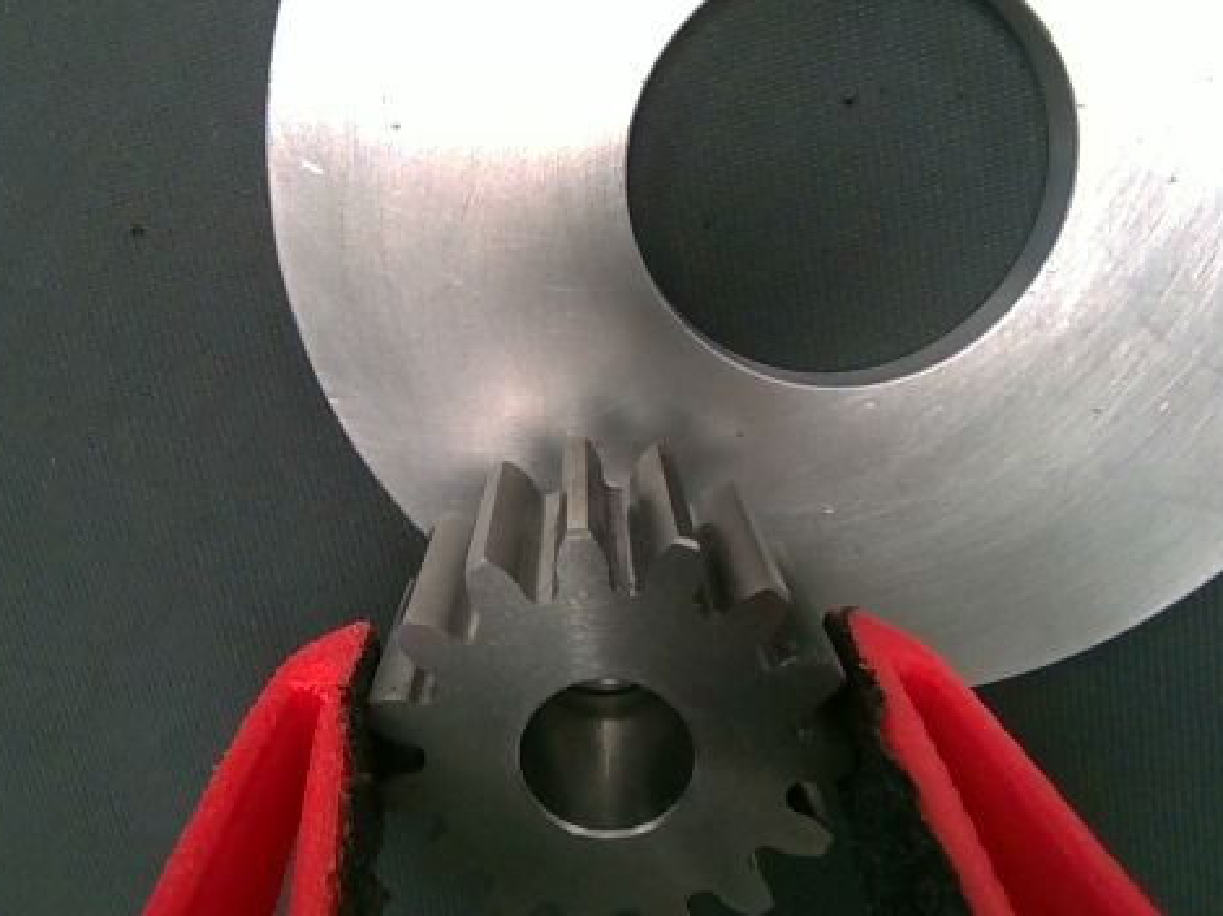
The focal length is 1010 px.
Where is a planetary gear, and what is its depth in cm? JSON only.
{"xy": [604, 729], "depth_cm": 9.3}
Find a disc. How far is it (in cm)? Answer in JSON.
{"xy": [451, 292], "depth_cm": 12.2}
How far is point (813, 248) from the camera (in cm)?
12.3
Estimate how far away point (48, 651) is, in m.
0.150
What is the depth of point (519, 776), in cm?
8.5
